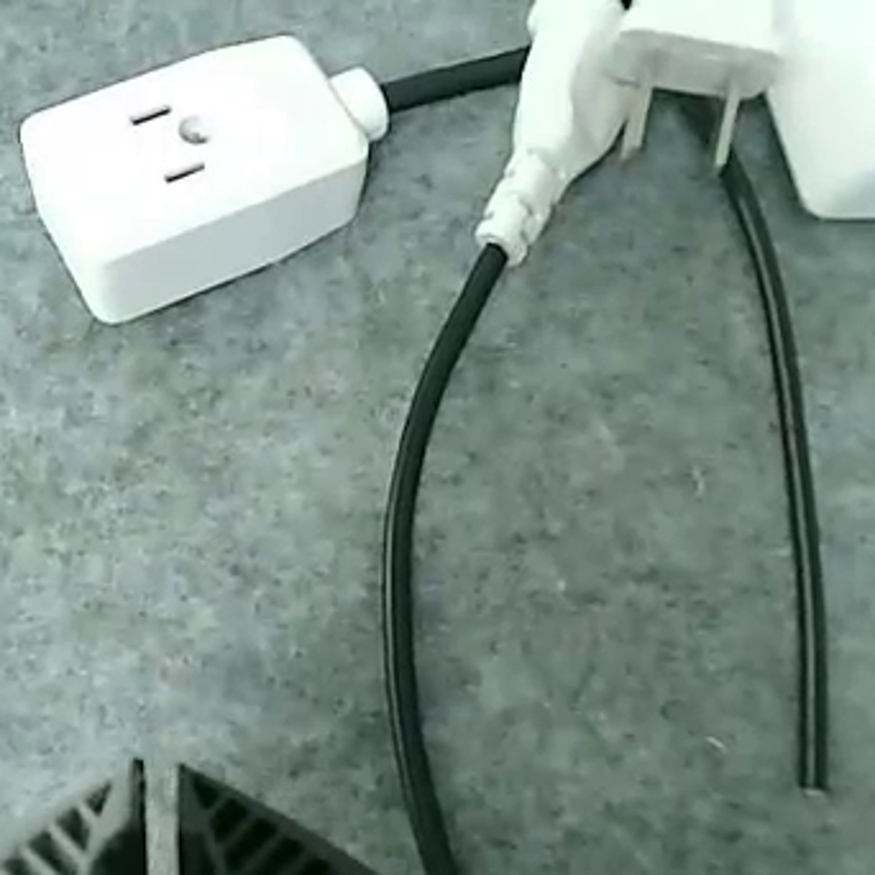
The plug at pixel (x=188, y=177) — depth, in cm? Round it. About 18 cm.
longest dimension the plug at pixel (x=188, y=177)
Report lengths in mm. It measures roughly 58 mm.
